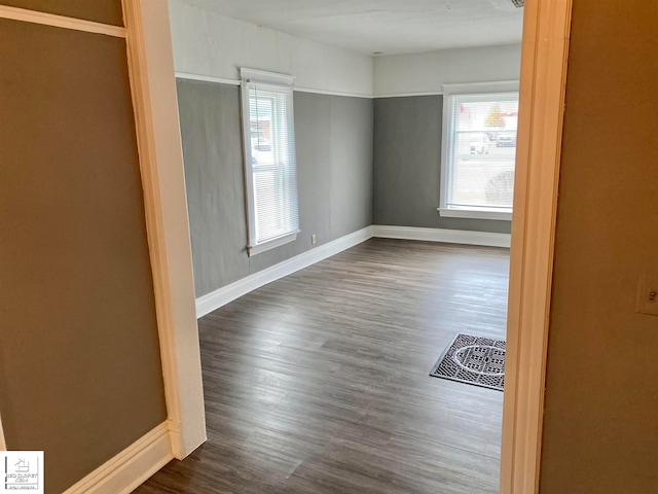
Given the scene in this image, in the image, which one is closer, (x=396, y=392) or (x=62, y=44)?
(x=62, y=44)

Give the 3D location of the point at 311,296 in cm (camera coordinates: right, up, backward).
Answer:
(-18, -49, -484)

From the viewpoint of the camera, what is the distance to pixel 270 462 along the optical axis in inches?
93.4

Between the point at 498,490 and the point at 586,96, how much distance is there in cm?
168

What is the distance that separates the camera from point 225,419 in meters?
2.75

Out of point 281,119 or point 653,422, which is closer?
point 653,422

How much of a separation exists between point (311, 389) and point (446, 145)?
190 inches

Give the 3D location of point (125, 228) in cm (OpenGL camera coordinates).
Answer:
(-86, 8, -207)

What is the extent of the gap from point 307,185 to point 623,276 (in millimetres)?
4677

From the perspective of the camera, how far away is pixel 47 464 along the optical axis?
1.85m

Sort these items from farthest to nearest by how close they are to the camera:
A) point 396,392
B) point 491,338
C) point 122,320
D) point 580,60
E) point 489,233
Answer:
point 489,233, point 491,338, point 396,392, point 122,320, point 580,60

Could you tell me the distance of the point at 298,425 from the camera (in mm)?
2678

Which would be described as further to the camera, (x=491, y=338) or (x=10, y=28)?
(x=491, y=338)

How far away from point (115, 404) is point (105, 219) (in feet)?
2.64

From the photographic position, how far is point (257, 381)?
3.18 meters

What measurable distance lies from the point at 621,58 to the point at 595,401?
1.02m

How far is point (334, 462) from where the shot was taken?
2361 millimetres

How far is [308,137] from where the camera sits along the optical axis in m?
5.81

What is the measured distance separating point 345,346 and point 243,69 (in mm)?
2735

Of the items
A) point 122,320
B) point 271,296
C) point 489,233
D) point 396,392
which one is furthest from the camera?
point 489,233

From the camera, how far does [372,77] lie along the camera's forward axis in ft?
23.6

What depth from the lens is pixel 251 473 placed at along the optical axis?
2293mm

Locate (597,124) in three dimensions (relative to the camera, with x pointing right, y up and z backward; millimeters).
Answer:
(752, 344, -1368)
